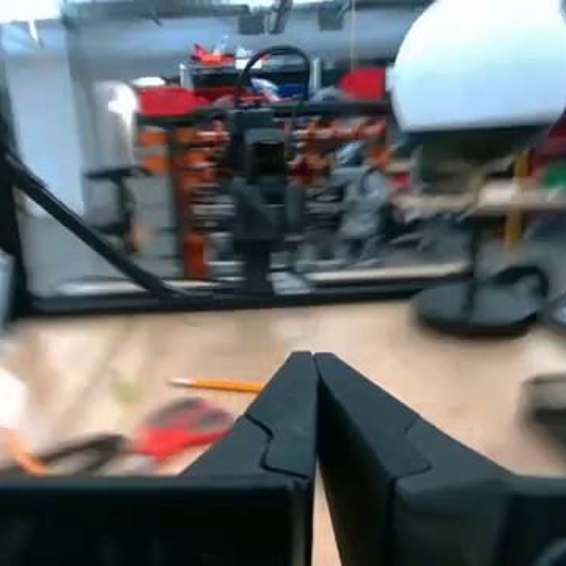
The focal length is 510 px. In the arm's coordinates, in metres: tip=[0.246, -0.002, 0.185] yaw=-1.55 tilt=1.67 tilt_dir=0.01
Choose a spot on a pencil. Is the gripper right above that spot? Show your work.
Pencil: pixel (205, 384)
Where the gripper would land: below the picture
Gap right in the picture ≈ -0.086 m
Gap up in the picture ≈ 0.385 m
Picture right, in the arm's axes = (cos(yaw), sin(yaw)) = (cos(-1.55), sin(-1.55)) = (0.021, -1.000)
Picture up, in the arm's axes = (-sin(yaw), cos(yaw)) = (1.000, 0.021)
Move = gap right × picture right + gap up × picture up = -0.086 × (0.021, -1.000) + 0.385 × (1.000, 0.021) = (0.383, 0.094) m
Target = tip + move = (0.246, -0.002) + (0.383, 0.094) = (0.629, 0.092) m
Distance to move = √(0.383² + 0.094²) = 0.394 m
Lined up (within 0.02 m)? 0.394 ≥ 0.02, so no
